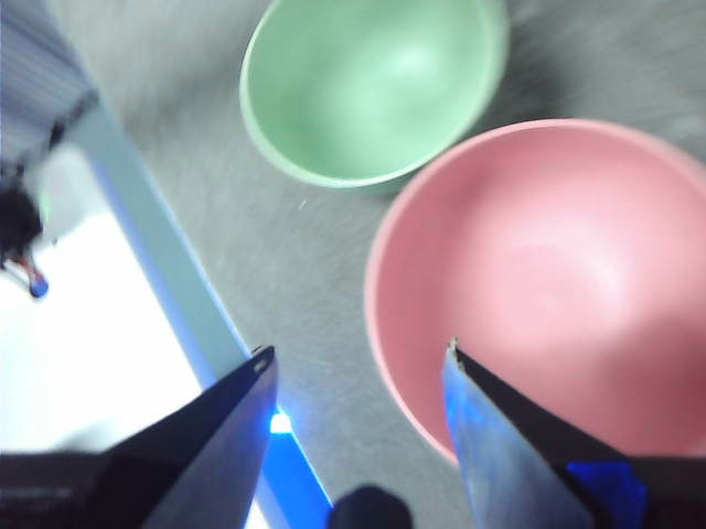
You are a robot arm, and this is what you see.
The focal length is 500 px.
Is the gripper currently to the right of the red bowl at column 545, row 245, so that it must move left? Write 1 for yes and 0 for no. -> 0
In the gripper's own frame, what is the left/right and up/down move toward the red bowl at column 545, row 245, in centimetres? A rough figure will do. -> right by 10, down by 2
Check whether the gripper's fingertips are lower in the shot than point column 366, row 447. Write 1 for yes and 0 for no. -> 0
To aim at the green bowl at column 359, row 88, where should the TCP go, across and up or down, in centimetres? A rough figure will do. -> left by 0, up by 6
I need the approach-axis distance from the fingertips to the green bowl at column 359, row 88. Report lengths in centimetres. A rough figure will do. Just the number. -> 25
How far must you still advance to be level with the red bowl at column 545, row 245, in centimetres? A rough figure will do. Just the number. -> 15
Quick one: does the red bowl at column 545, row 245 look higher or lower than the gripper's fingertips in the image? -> higher
